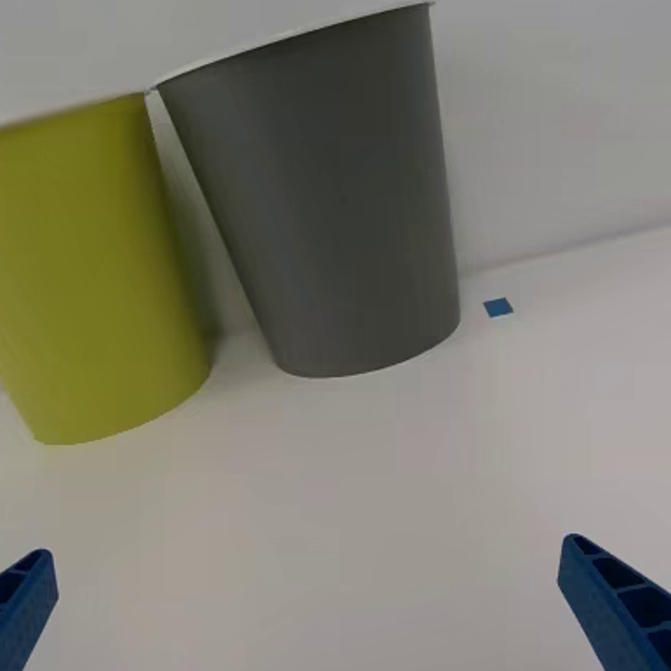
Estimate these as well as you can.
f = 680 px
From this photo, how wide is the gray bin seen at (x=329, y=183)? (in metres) 0.164 m.
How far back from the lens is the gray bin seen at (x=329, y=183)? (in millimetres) 442 mm.
